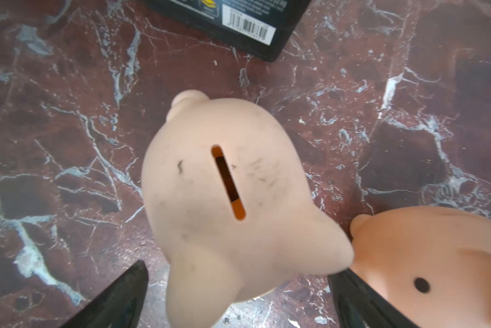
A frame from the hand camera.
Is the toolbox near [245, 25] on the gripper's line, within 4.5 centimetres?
No
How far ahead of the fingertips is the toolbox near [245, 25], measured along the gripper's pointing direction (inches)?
About 4.3 inches
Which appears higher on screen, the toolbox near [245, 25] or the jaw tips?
The toolbox near [245, 25]
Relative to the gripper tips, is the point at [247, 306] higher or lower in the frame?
Lower
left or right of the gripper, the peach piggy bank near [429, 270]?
Right
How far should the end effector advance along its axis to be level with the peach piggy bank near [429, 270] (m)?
About 0.008 metres
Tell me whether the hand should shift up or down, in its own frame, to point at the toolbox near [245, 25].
Up
